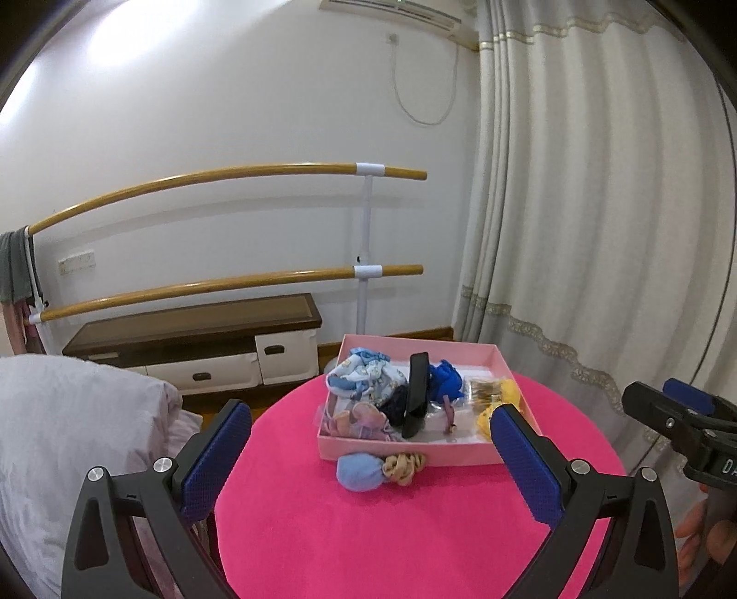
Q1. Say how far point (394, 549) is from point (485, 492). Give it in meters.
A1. approx 0.129m

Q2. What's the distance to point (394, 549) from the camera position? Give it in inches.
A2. Depth: 8.6in.

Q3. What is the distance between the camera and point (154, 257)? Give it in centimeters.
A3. About 115.5cm.

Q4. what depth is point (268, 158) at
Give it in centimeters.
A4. 116.1cm from the camera.

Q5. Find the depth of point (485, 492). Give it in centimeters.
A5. Approximately 27.4cm.

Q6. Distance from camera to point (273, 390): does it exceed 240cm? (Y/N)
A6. N.

